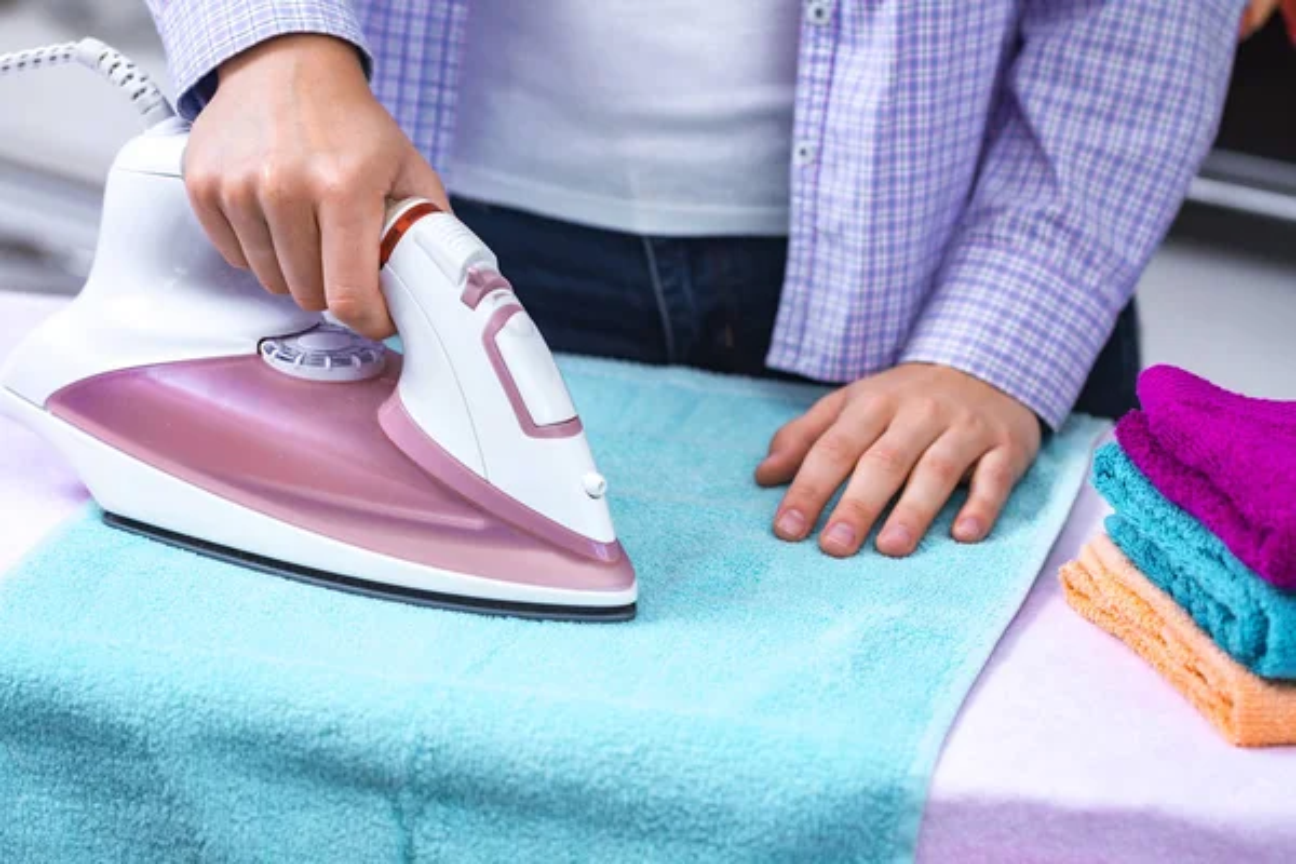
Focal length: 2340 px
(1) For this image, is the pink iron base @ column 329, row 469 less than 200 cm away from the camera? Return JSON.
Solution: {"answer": true}
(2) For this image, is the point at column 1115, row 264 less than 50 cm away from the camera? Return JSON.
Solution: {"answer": false}
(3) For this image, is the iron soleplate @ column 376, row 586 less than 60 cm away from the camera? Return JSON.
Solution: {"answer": false}
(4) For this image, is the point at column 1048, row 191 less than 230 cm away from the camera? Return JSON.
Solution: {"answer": true}
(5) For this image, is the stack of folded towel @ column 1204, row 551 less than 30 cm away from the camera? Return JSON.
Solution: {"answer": false}
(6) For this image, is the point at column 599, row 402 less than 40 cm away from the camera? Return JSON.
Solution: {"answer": false}
